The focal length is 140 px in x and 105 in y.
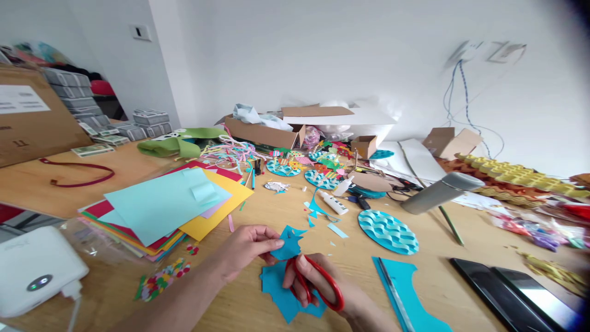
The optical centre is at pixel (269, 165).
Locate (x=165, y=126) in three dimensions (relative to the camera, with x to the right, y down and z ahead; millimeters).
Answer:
(-520, -257, 720)

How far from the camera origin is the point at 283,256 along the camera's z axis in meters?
0.224

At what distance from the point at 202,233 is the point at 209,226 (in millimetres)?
20

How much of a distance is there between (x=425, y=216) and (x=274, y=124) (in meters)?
0.682

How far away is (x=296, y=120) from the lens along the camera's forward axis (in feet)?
2.186

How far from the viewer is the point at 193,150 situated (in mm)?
435

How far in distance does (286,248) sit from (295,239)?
2.2 centimetres

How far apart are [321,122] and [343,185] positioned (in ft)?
1.312

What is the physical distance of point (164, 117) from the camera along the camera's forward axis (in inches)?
27.33

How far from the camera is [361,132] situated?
0.875 metres

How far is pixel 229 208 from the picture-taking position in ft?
1.238

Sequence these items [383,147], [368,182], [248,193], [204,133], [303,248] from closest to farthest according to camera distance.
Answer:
[303,248] < [248,193] < [368,182] < [204,133] < [383,147]

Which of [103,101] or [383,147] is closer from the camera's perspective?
[383,147]

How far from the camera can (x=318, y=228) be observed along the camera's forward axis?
37.4cm

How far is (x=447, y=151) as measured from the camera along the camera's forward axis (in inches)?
32.76

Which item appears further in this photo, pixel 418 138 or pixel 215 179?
pixel 418 138

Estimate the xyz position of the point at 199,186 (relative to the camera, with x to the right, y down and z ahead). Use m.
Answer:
(-0.201, 0.082, 0.416)

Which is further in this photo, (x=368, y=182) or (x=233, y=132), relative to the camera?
(x=233, y=132)

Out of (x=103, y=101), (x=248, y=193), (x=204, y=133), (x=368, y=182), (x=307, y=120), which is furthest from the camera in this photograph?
(x=103, y=101)

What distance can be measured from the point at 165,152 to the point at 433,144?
142.0 centimetres

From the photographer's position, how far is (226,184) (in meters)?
0.442

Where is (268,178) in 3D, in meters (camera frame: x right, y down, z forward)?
(-0.003, 0.063, 0.529)

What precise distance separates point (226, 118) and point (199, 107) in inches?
32.57
